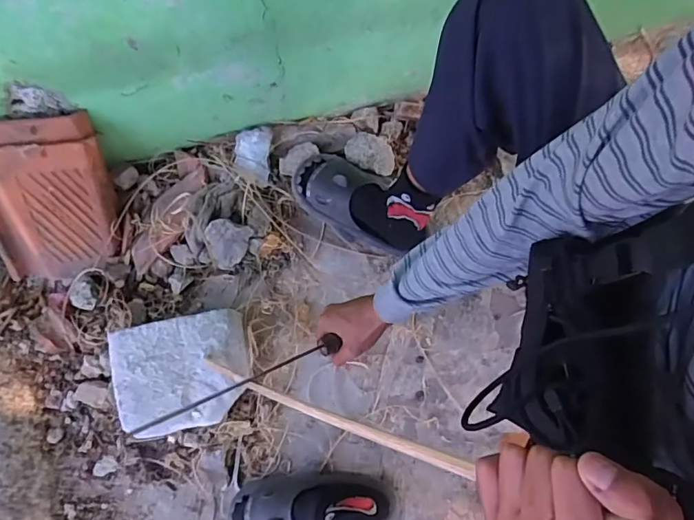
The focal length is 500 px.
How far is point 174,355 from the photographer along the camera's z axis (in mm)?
874

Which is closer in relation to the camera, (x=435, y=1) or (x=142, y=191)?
(x=435, y=1)

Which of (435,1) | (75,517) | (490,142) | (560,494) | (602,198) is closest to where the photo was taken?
(560,494)

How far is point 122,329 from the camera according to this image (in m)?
0.899

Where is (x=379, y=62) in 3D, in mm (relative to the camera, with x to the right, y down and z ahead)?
(59, -362, 907)

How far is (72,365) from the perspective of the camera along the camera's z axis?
961mm

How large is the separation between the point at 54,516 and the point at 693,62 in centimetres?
112.9

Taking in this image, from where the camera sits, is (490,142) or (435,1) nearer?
(490,142)

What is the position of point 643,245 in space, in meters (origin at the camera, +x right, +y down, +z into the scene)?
(0.229, -0.011, 0.383)

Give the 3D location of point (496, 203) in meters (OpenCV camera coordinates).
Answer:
(0.154, -0.058, 0.510)

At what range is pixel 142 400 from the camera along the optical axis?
0.853m

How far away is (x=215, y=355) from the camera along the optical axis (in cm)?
87.3

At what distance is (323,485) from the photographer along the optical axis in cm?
86.2

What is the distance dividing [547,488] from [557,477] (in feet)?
0.048

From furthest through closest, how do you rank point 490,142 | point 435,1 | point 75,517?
point 75,517
point 435,1
point 490,142

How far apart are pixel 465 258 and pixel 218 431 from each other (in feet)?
1.949

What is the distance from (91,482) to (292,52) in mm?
863

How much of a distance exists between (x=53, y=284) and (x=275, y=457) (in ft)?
1.896

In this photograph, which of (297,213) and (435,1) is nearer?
(435,1)

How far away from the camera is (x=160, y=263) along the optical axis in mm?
986

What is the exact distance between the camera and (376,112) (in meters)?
1.037

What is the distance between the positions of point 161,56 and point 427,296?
55.8cm

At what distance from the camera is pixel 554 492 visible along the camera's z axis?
270 mm
